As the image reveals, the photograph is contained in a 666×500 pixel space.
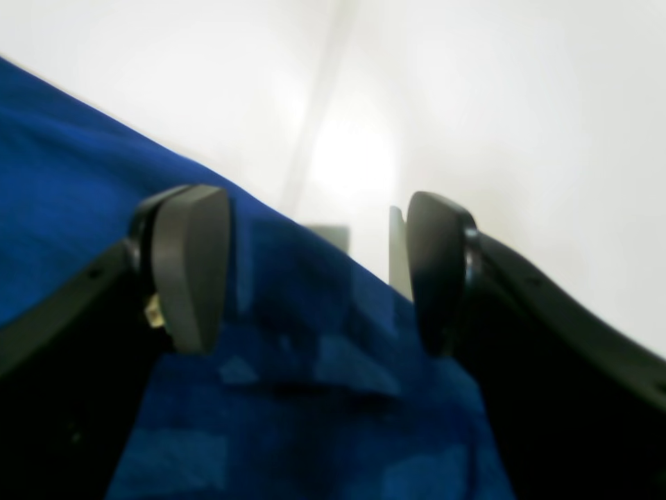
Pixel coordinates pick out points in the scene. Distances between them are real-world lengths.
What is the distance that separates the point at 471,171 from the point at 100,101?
0.410 ft

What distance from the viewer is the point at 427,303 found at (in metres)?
0.10

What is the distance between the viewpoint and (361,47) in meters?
0.12

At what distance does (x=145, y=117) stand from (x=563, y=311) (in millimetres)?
125

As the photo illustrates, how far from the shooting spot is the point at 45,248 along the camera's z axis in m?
0.12

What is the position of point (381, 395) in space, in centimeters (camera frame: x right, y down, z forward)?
(1.5, 4.6, 12.1)

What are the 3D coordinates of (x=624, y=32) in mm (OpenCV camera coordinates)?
(101, -75, 136)

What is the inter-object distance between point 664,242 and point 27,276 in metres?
0.22

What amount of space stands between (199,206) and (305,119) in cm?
5.6

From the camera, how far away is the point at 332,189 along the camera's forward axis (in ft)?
0.42

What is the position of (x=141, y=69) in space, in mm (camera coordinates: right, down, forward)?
(-61, -57, 117)

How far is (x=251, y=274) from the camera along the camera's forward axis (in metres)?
0.12

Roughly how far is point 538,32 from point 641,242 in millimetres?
85

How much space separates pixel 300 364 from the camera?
119 mm

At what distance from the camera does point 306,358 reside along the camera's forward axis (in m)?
0.12

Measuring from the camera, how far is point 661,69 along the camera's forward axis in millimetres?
139

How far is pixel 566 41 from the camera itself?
133mm

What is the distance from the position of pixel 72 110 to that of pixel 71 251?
0.149 feet
